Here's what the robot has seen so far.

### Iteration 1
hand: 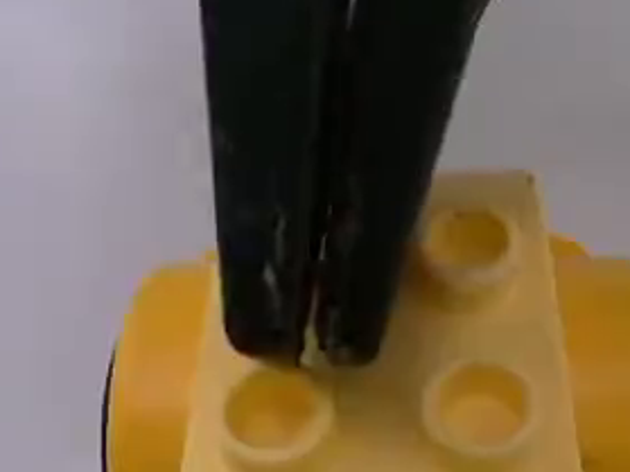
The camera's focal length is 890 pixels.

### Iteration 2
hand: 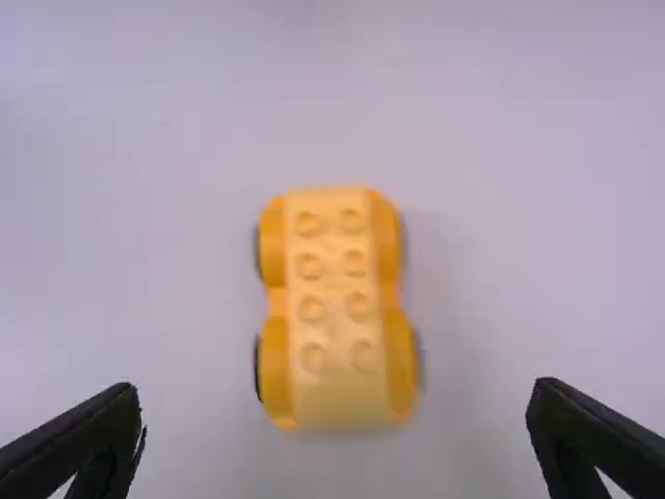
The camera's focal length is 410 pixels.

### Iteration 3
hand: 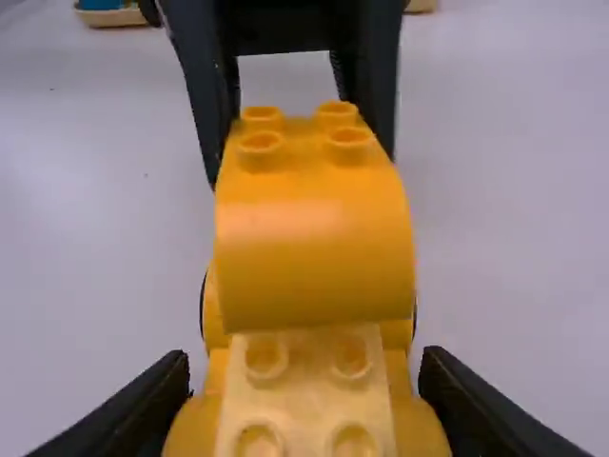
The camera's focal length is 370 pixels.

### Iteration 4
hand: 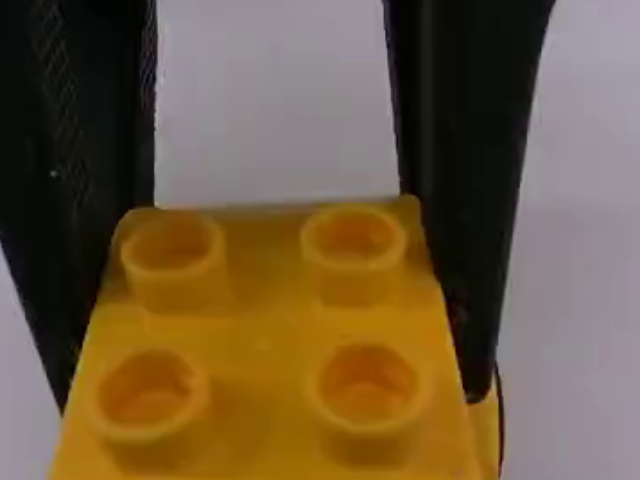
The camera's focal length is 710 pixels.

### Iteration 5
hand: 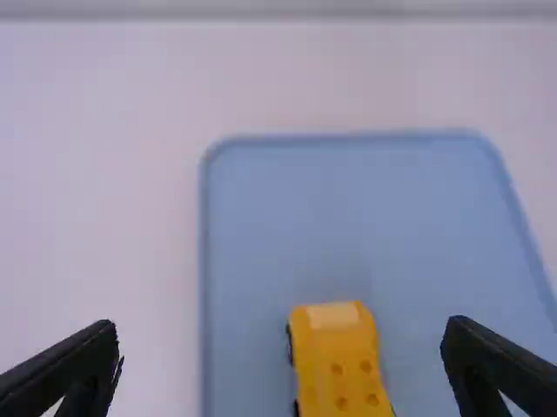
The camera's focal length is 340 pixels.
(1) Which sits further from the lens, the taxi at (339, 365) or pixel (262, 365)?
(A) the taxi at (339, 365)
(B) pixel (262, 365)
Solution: (B) pixel (262, 365)
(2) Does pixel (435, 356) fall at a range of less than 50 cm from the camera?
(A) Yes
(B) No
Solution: (A) Yes
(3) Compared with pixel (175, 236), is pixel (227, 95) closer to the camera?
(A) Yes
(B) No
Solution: (B) No
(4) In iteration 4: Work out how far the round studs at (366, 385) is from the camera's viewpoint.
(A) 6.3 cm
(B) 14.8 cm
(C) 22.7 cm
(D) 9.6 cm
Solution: (A) 6.3 cm
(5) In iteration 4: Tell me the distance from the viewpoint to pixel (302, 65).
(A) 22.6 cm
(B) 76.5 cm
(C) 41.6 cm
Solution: (A) 22.6 cm
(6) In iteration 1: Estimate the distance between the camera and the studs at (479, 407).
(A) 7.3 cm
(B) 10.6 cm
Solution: (A) 7.3 cm
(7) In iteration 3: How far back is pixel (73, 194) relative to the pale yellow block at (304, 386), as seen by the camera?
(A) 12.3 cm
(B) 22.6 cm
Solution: (A) 12.3 cm
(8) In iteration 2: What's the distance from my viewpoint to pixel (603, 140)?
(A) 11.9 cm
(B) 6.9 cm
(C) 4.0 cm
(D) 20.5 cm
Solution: (D) 20.5 cm
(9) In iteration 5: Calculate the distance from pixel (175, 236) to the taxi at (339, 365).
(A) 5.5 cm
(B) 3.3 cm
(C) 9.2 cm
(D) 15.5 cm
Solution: (D) 15.5 cm
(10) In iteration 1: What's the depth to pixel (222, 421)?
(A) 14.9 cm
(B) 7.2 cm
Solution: (B) 7.2 cm
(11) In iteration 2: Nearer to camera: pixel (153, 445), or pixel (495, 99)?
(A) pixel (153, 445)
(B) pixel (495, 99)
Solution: (A) pixel (153, 445)
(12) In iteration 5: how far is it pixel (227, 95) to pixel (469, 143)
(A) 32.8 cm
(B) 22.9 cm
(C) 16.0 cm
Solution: (B) 22.9 cm
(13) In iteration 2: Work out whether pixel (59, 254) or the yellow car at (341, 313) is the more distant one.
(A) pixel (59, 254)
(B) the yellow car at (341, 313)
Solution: (A) pixel (59, 254)
